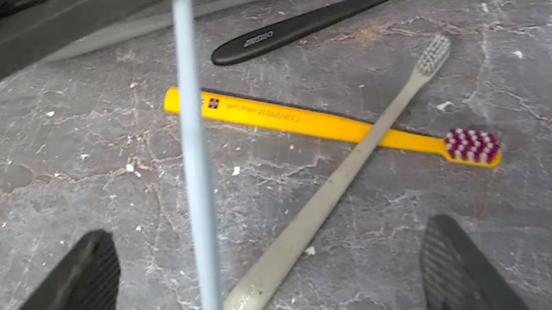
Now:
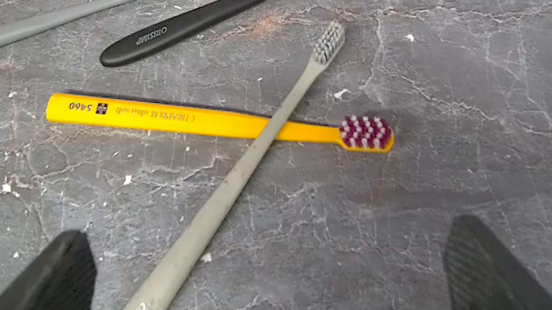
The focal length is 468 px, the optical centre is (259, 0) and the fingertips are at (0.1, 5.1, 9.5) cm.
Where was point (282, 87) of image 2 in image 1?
[384, 96]
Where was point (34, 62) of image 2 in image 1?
[152, 57]
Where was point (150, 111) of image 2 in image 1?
[257, 109]
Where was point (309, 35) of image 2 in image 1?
[411, 46]
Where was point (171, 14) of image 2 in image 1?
[275, 20]
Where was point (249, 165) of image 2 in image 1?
[353, 167]
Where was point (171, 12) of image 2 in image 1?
[275, 17]
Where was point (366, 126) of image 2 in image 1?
[472, 139]
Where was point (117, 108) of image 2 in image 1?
[227, 104]
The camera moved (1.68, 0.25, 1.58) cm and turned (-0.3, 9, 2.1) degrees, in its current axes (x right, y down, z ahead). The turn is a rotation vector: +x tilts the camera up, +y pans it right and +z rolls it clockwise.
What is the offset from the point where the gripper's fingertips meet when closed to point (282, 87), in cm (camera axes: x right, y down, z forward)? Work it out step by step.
Same point in image 1: (384, 96)
Lens distortion: small
With the camera's turn undone = (384, 96) rotated by (0.3, -9, -2.1) degrees = (311, 88)
Disparity in x = 311 − 282 = 29 px
Pixels from centre = 311 − 259 = 52 px
Depth = (focal length × move right − pixels from centre × move ahead) / disparity = (468 × 1.68 − 52 × 1.58) / 29 = (786.24 − 82.16) / 29 = 704.08 / 29 = 24.3 cm
Right of the camera ≈ 1.2 cm
Down from the camera ≈ 4.2 cm
Offset = (right, down, depth) − fingertips = (1.2, 4.2, 24.3) − (0.1, 5.1, 9.5) = (1.1, -0.9, 14.8) cm
Between the fingers? no
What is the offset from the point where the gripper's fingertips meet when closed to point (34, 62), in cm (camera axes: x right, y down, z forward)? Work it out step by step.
Same point in image 1: (152, 57)
Lens distortion: small
With the camera's turn undone = (152, 57) rotated by (0.3, -9, -2.1) degrees = (73, 63)
Disparity in x = 73 − 34 = 39 px
Pixels from centre = 73 − 259 = -186 px
Depth = (focal length × move right − pixels from centre × move ahead) / disparity = (468 × 1.68 − (-186) × 1.58) / 39 = (786.24 − (-293.88)) / 39 = 1080.12 / 39 = 27.7 cm
Right of the camera ≈ -13.4 cm
Down from the camera ≈ 3.5 cm
Offset = (right, down, depth) − fingertips = (-13.4, 3.5, 27.7) − (0.1, 5.1, 9.5) = (-13.5, -1.6, 18.2) cm
Between the fingers? no
